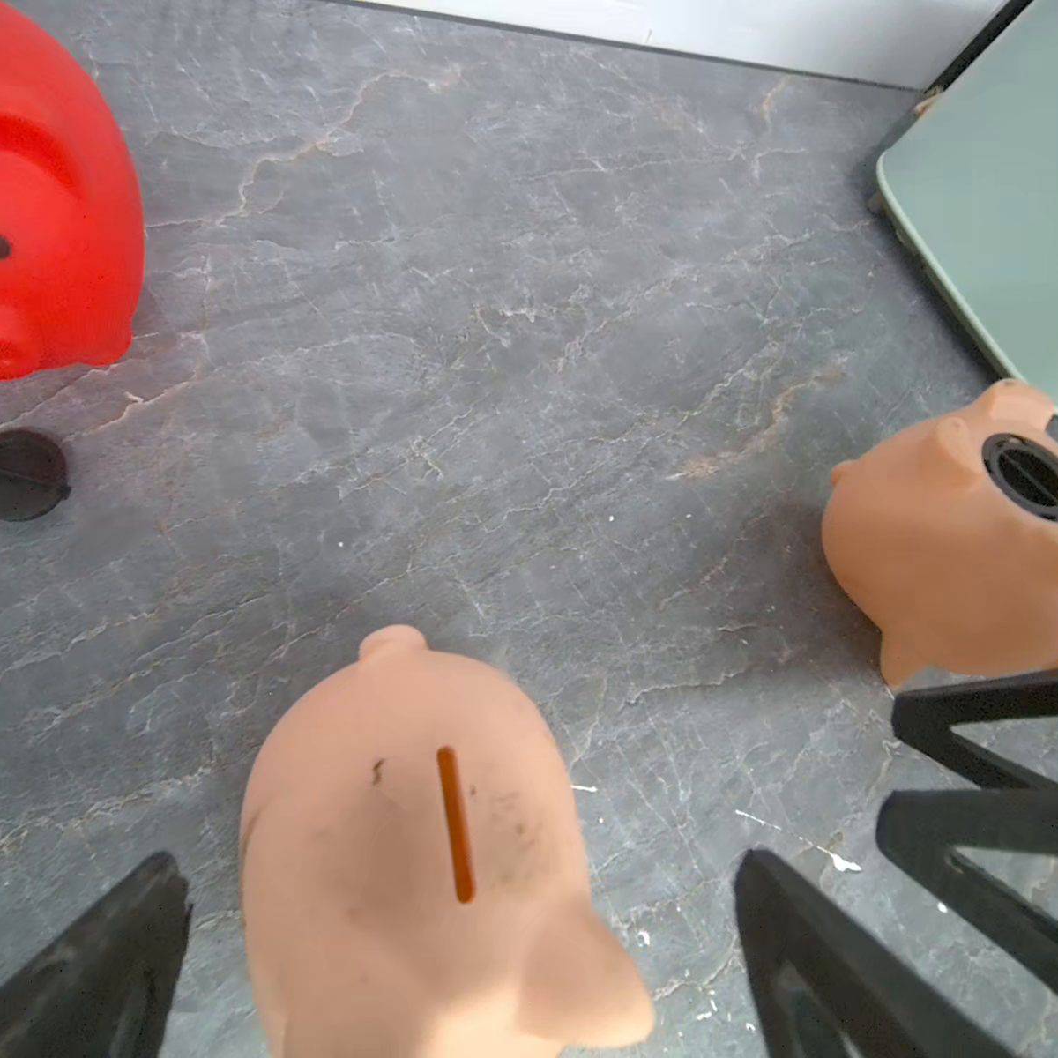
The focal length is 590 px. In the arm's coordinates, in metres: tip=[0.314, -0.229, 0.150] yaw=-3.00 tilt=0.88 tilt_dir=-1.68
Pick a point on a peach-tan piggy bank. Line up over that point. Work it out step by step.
Peach-tan piggy bank: pixel (431, 942)
Spot straight below the gripper: (403, 844)
Error right in the picture ≈ 0.007 m
Error up in the picture ≈ -0.018 m
Picture right, in the arm's axes = (cos(yaw), sin(yaw)) = (cos(-3.00), sin(-3.00)) = (-0.990, -0.141)
Picture up, in the arm's axes = (-sin(yaw), cos(yaw)) = (0.141, -0.990)
Move = error right × picture right + error up × picture up = 0.007 × (-0.990, -0.141) + (-0.018) × (0.141, -0.990) = (-0.009, 0.017) m
Target = tip + move = (0.314, -0.229) + (-0.009, 0.017) = (0.305, -0.212) m
Distance to move = √((-0.009)² + 0.017²) = 0.019 m
Lined up before moving (within 0.02 m)? 0.019 < 0.02, so yes
